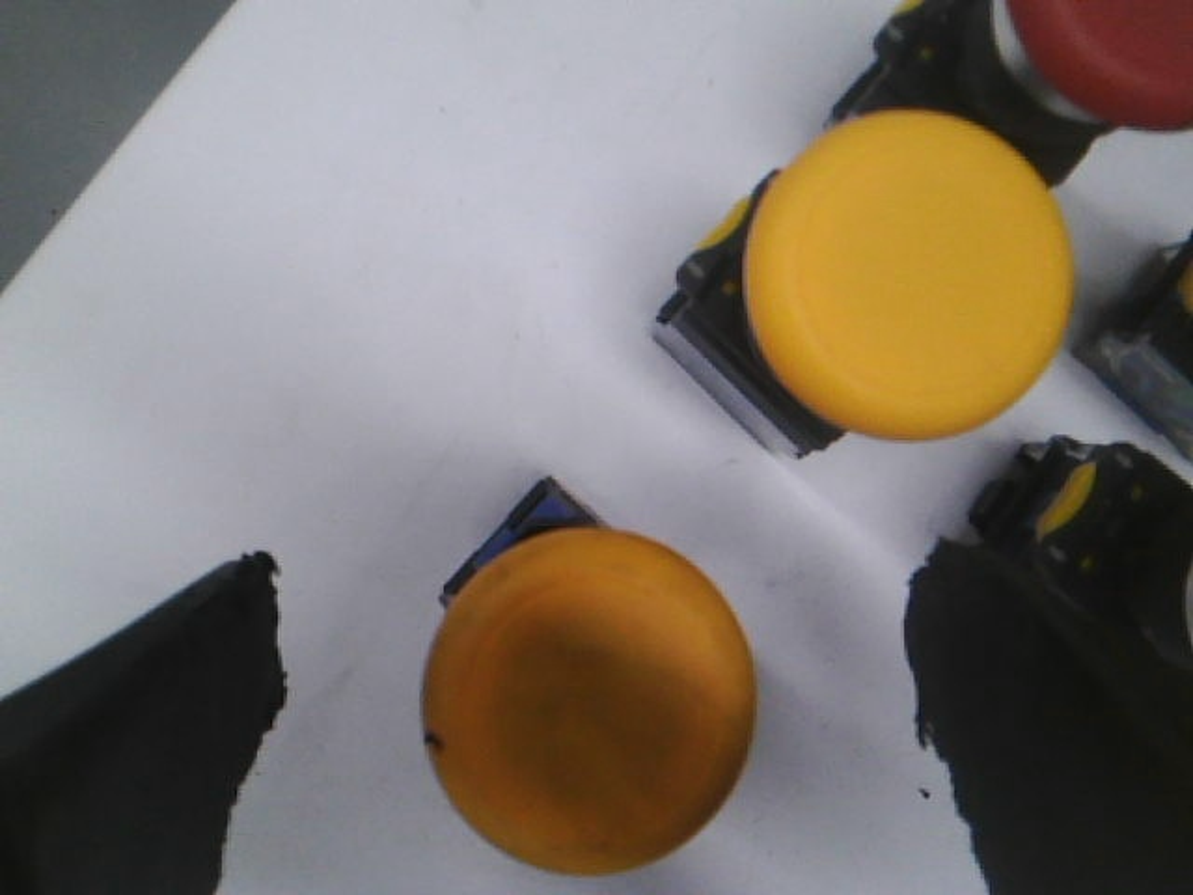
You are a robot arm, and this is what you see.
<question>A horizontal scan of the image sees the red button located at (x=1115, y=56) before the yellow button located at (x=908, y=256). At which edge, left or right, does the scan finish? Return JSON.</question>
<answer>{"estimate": "left"}</answer>
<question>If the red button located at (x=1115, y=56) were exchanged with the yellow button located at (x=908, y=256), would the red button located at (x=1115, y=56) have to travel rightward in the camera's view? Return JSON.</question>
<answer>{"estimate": "no"}</answer>
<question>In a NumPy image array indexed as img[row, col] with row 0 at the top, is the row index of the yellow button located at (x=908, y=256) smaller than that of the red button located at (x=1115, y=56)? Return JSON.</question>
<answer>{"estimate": "no"}</answer>
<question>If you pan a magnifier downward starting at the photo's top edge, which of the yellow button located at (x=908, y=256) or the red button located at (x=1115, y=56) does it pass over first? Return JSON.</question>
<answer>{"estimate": "the red button"}</answer>
